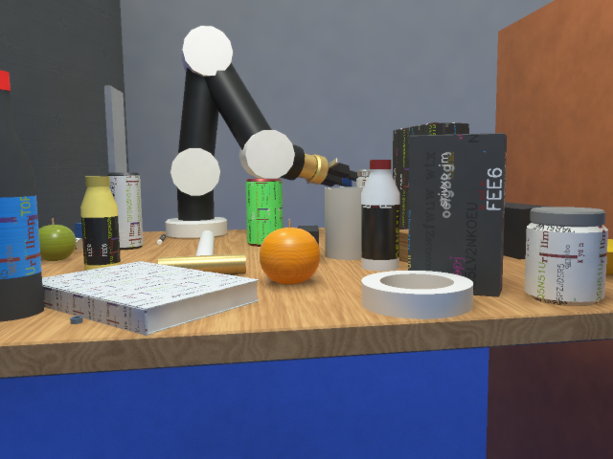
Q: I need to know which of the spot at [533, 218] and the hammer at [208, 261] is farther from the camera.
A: Farther: the hammer at [208, 261]
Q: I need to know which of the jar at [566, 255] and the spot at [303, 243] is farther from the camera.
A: Farther: the spot at [303, 243]
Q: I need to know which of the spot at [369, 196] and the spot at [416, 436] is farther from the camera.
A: Farther: the spot at [416, 436]
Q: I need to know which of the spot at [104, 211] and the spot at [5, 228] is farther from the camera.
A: Farther: the spot at [104, 211]
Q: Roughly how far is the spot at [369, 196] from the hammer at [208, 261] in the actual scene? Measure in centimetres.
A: That's roughly 23.0 centimetres.
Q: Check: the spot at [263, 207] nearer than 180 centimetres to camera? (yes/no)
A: Yes
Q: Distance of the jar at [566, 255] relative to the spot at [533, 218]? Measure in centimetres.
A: It comes to 5.2 centimetres.
